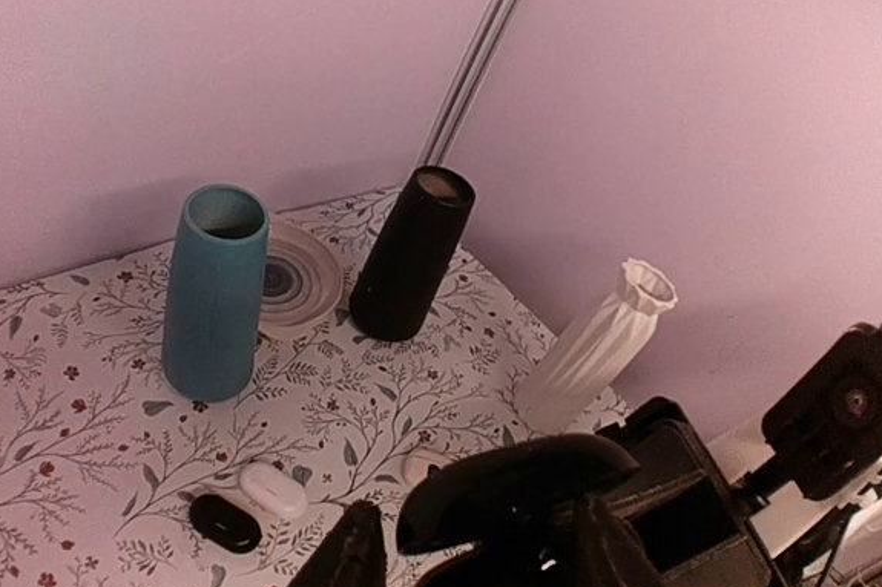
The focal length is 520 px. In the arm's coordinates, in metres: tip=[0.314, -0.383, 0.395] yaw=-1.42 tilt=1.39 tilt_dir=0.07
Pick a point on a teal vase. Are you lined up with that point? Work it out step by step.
Teal vase: at (215, 291)
Going straight down, the gripper lands at: (477, 522)
Offset right in the image ≈ -0.124 m
Offset up in the image ≈ 0.238 m
Image right, in the arm's axes = (cos(yaw), sin(yaw)) = (cos(-1.42), sin(-1.42)) = (0.150, -0.989)
Image up, in the arm's axes = (-sin(yaw), cos(yaw)) = (0.989, 0.150)
Move = offset right · image right + offset up · image up = -0.124 · (0.150, -0.989) + 0.238 · (0.989, 0.150) = (0.217, 0.158) m
Target = tip + move = (0.314, -0.383) + (0.217, 0.158) = (0.531, -0.225) m
Length of the move = √(0.217² + 0.158²) = 0.268 m
Lined up (within 0.02 m)? 0.268 ≥ 0.02, so no
